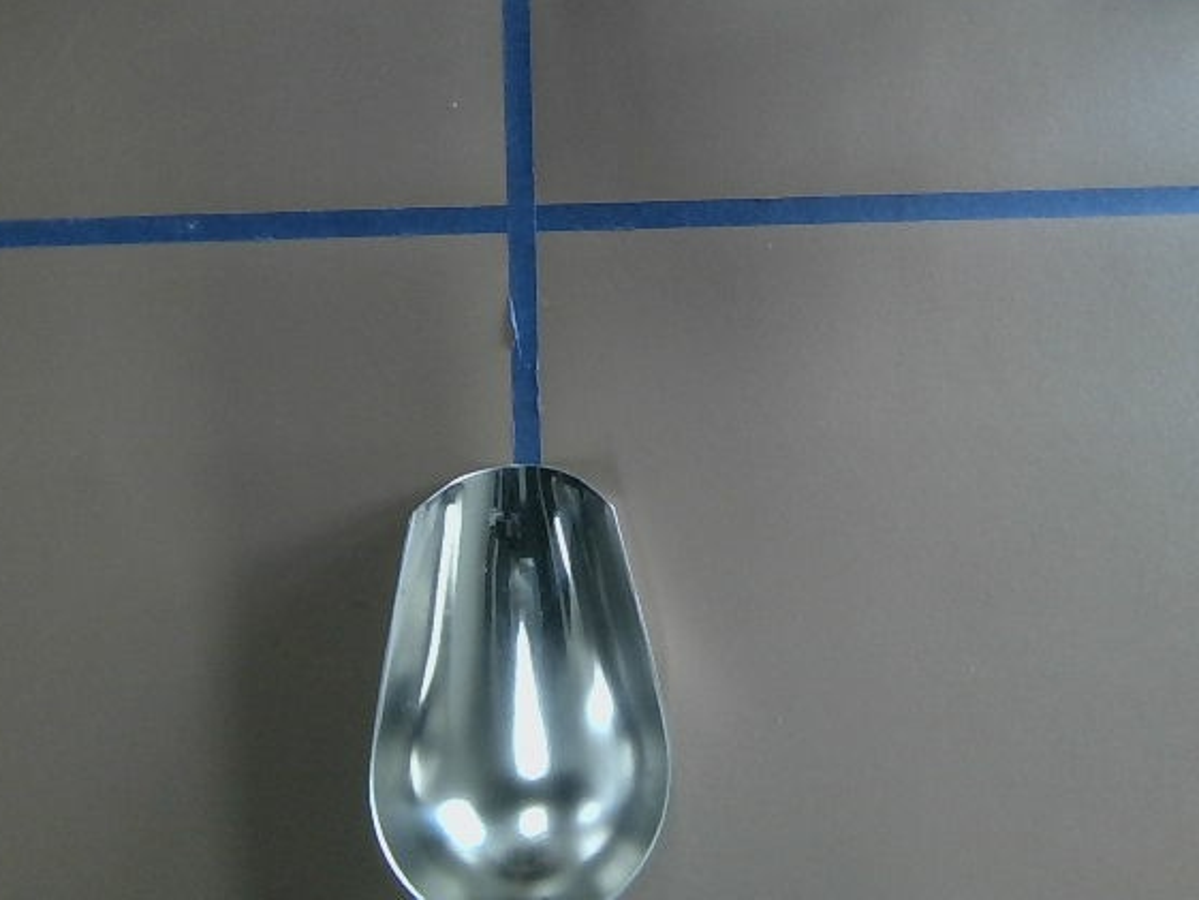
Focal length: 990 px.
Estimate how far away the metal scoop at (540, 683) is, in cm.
33.4
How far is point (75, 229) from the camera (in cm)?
35.6
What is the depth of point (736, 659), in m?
0.362
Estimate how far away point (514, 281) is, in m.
0.359
